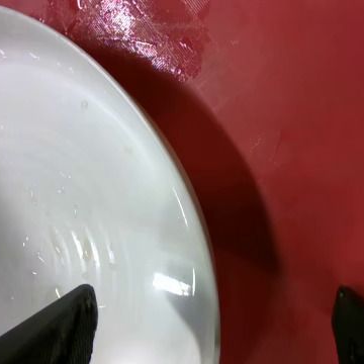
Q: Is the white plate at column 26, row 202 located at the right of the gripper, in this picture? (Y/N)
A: N
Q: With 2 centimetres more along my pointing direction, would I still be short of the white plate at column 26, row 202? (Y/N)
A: Y
